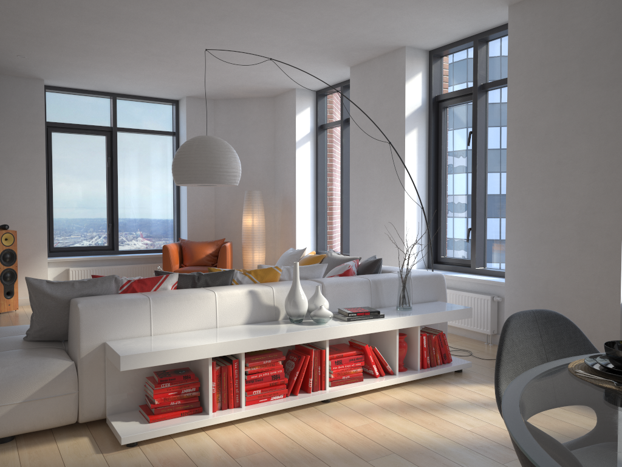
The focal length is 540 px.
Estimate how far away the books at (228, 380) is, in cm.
321.9
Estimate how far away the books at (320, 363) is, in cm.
353.9
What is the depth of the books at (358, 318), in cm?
374.7
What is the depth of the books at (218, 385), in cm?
318.9
